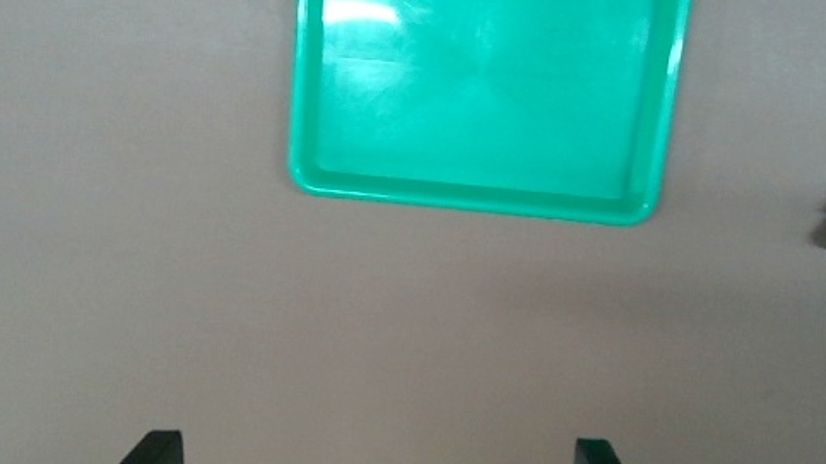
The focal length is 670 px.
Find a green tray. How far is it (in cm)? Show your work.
Location: (493, 65)
Endpoints: (294, 45), (677, 82)
Apparent size = sqrt((677 - 294)^2 + (82 - 45)^2) = 385 px
Physical size: about 33.9 cm
Distance = focal length * physical size / apparent size = 670 * 33.9 / 385 = 59.0 cm
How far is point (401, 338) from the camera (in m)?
0.67
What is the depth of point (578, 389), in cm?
67.0
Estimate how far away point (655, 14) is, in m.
0.59
